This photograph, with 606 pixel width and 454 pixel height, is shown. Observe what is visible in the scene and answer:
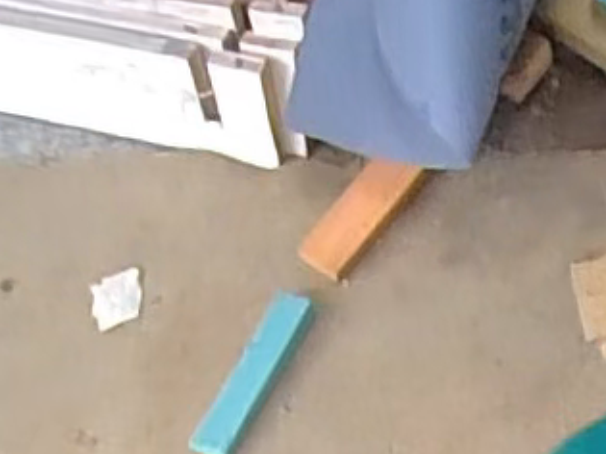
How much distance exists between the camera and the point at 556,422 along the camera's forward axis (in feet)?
4.580

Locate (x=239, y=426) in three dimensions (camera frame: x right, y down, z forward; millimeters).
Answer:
(-77, 254, 1479)

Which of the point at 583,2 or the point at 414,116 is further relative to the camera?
the point at 583,2

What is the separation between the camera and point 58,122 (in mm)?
1784

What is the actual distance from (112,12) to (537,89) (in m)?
0.607

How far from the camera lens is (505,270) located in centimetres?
152.8

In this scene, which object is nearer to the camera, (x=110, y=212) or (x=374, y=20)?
(x=374, y=20)

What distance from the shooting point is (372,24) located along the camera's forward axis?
1.436 meters

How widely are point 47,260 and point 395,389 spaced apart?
53.0 centimetres

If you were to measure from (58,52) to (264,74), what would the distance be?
0.305 metres

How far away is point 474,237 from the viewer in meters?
1.564

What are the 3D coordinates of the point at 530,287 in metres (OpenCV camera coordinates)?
(0.305, 0.081, 1.500)

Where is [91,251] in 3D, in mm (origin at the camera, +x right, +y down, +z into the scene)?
(-289, 34, 1655)

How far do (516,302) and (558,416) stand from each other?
0.542 feet

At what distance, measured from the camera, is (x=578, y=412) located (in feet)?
4.574

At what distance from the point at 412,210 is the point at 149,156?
400 millimetres

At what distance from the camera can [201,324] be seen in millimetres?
1599

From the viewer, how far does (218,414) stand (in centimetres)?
147.9

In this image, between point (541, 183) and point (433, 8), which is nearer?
point (433, 8)

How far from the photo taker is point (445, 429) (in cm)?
142.9

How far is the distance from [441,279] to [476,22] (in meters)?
0.358
